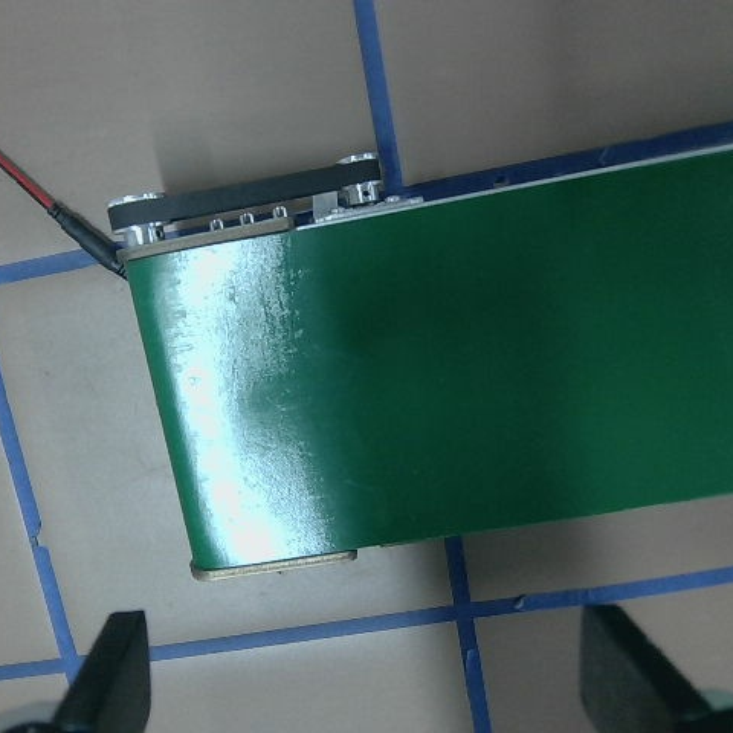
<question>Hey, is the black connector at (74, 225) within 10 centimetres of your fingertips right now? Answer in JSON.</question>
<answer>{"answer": false}</answer>
